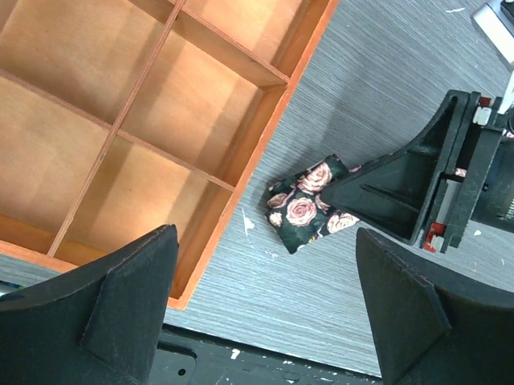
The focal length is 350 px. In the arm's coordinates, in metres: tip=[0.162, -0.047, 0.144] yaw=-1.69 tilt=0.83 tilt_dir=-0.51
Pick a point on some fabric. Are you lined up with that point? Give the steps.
Fabric: at (303, 218)
Where the gripper would land if lowered vertically: (202, 198)
Offset right in the picture ≈ 0.074 m
Offset up in the picture ≈ -0.016 m
Picture right, in the arm's axes = (cos(yaw), sin(yaw)) = (cos(-1.69), sin(-1.69)) = (-0.119, -0.993)
Picture up, in the arm's axes = (-sin(yaw), cos(yaw)) = (0.993, -0.119)
Move = offset right × picture right + offset up × picture up = 0.074 × (-0.119, -0.993) + (-0.016) × (0.993, -0.119) = (-0.025, -0.072) m
New position = tip + move = (0.162, -0.047) + (-0.025, -0.072) = (0.137, -0.119) m
Length of the move = √((-0.025)² + (-0.072)²) = 0.076 m
Lined up (within 0.02 m)? 0.076 ≥ 0.02, so no
